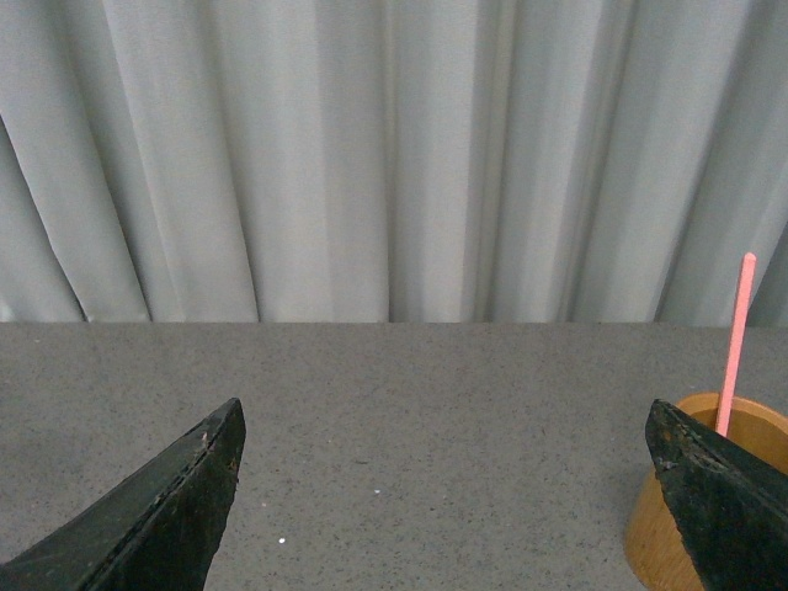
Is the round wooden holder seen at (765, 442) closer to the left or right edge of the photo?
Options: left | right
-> right
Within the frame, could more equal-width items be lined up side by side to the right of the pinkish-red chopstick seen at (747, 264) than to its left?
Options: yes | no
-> no
